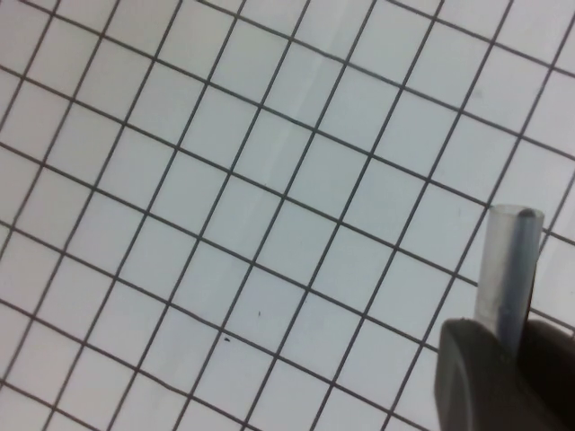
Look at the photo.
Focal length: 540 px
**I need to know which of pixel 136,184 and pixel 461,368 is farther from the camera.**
pixel 136,184

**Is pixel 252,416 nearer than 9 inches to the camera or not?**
no

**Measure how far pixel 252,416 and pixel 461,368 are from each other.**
approx. 11.0 inches

